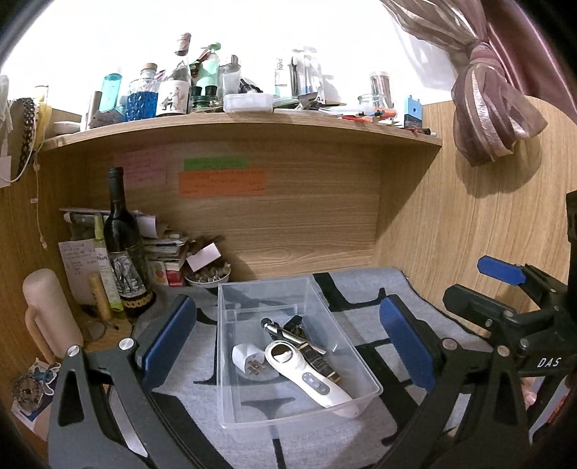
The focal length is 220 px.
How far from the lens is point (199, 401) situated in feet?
0.683

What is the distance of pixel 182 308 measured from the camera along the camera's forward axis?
9.1cm

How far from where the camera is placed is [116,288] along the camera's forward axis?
0.323m

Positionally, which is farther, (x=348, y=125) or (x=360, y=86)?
(x=360, y=86)

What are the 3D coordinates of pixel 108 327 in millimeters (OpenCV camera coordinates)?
(-355, 184, 303)

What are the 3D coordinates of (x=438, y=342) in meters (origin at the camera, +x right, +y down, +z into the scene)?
(0.058, 0.041, 0.064)

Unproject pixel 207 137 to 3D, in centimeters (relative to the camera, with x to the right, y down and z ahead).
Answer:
(-15.7, -19.0, 38.4)

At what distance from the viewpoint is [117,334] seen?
0.295 m

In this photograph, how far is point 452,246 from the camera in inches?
13.84

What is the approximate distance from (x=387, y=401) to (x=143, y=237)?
0.506m

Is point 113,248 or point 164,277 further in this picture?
point 164,277

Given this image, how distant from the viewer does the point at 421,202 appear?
435 mm

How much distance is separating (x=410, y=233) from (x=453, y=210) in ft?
0.462

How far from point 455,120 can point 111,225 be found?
0.577m

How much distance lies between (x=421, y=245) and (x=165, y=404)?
55.8 centimetres

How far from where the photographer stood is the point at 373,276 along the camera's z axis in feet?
1.694

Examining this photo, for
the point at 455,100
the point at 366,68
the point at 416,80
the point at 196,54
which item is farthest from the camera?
the point at 366,68

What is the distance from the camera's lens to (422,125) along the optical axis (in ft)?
1.270

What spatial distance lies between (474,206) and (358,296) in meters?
0.310

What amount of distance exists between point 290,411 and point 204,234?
42.1 centimetres

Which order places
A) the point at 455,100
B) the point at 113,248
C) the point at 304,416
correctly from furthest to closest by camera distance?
the point at 113,248 > the point at 455,100 > the point at 304,416

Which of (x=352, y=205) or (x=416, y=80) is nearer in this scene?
(x=416, y=80)

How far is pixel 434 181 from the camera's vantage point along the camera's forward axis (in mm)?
386
